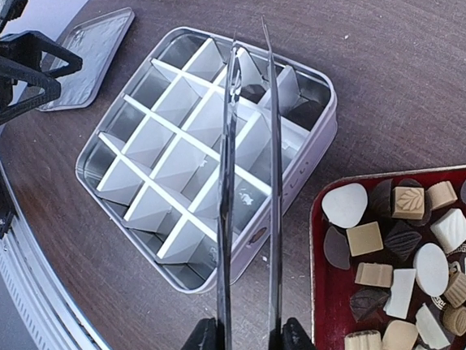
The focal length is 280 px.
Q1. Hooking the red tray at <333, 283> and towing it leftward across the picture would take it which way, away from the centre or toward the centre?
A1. toward the centre

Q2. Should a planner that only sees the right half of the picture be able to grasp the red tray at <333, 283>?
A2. yes

